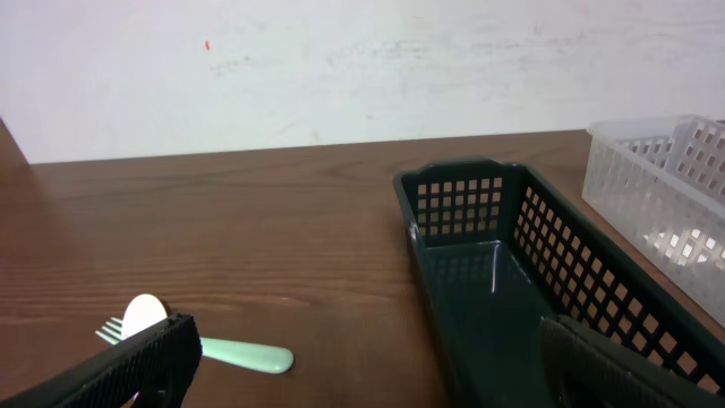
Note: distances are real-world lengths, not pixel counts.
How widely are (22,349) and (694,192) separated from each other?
1.784 ft

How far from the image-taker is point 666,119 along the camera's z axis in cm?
39.2

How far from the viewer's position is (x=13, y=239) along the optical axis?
43.0 centimetres

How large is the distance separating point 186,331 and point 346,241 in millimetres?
298

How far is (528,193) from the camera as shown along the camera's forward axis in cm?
33.3

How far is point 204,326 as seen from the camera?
30.5cm

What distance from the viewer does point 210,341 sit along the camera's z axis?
0.289 meters

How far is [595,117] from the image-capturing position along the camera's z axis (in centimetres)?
59.9

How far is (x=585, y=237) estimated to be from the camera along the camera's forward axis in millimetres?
255

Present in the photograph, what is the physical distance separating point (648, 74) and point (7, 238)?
90.6 centimetres

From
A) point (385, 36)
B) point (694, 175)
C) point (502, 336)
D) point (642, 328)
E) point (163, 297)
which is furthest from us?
point (385, 36)

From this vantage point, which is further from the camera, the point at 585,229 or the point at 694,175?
the point at 694,175

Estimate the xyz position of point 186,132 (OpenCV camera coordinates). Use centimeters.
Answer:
(-29.1, -11.8, 59.5)

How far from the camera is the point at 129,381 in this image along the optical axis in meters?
0.072

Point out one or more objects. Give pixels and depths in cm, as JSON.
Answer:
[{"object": "white spoon bowl", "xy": [144, 314], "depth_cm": 30.6}, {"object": "mint handle", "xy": [245, 356], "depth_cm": 27.6}]

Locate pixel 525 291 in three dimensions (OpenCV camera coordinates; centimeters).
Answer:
(13.8, 7.5, 31.7)

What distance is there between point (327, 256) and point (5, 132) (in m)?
0.596

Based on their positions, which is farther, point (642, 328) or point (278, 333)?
point (278, 333)
